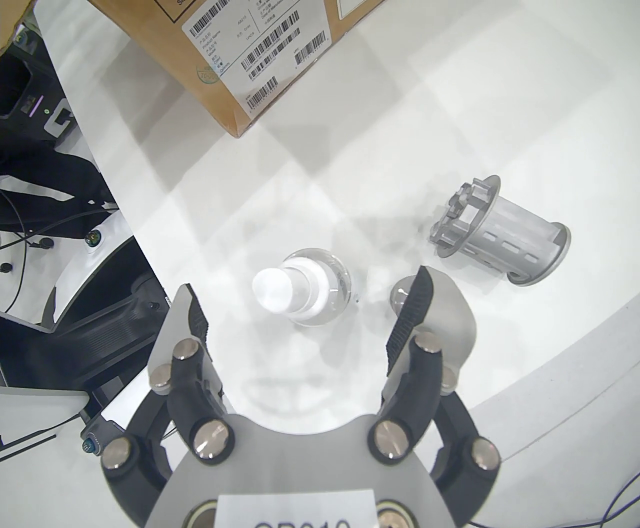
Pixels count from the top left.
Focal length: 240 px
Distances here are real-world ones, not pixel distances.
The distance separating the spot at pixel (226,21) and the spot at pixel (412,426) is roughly 236 mm.
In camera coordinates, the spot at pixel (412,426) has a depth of 63 mm.
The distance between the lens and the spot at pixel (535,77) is 170 mm.
